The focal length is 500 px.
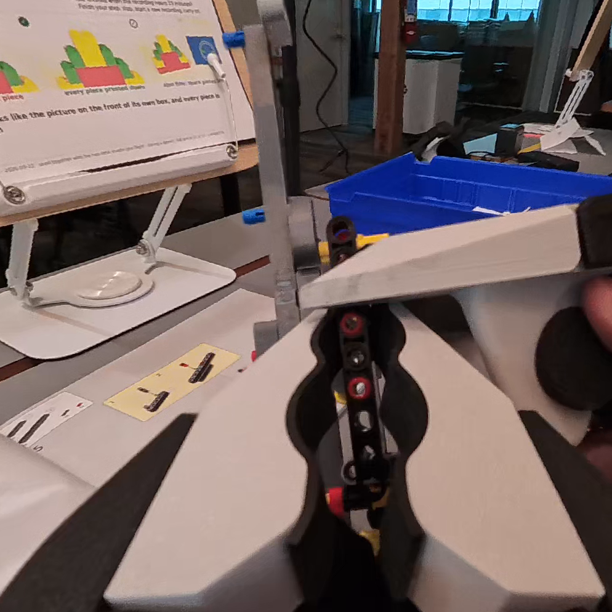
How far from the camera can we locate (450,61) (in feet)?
16.868

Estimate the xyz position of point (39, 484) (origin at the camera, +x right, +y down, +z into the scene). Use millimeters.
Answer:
(-149, 105, 290)

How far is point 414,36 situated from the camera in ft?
14.649

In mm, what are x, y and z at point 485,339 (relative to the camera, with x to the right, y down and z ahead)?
(44, 9, 115)

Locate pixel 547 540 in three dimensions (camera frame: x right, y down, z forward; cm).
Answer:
(3.5, 3.4, 6.4)

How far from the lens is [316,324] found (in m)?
0.122

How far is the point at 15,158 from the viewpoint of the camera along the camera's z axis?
0.384m

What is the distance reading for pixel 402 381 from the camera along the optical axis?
0.101 m

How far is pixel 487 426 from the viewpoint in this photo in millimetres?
87

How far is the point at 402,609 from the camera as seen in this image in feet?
0.376

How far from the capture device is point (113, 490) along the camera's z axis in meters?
0.080

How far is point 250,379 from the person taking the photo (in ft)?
0.344
